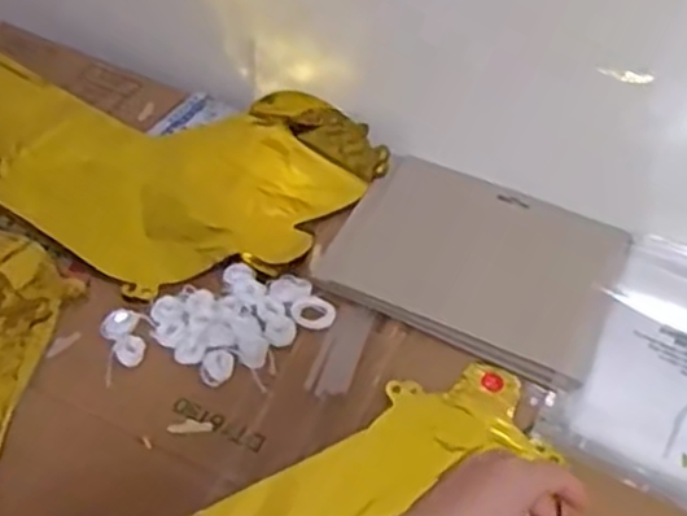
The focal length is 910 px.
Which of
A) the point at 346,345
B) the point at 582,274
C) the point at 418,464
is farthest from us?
the point at 582,274

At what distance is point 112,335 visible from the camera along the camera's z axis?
61.0 centimetres

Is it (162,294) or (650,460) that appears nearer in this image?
(650,460)

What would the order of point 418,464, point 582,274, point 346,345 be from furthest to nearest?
point 582,274
point 346,345
point 418,464

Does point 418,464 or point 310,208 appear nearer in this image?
point 418,464

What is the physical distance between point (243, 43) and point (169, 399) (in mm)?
333

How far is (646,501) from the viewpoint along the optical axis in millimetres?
562

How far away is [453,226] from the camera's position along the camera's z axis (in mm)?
714

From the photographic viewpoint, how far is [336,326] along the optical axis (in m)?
0.636

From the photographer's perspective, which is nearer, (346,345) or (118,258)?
(346,345)

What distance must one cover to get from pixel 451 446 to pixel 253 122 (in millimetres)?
359

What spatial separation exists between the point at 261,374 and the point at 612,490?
23.5 cm

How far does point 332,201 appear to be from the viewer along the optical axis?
0.726 m

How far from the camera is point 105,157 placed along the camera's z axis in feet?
2.472

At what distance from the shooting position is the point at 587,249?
2.324 feet

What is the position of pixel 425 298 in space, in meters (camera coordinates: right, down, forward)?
(0.061, 0.030, 0.670)

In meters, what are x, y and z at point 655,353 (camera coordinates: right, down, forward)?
(0.220, 0.067, 0.641)

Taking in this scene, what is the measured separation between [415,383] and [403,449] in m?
0.054

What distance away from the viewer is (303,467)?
22.19 inches

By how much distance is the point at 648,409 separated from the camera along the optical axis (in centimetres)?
61.0

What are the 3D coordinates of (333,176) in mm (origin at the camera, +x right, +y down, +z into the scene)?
(-8, -67, 749)

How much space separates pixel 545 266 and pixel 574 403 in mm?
129

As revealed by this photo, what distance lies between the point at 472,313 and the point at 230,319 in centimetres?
17.8
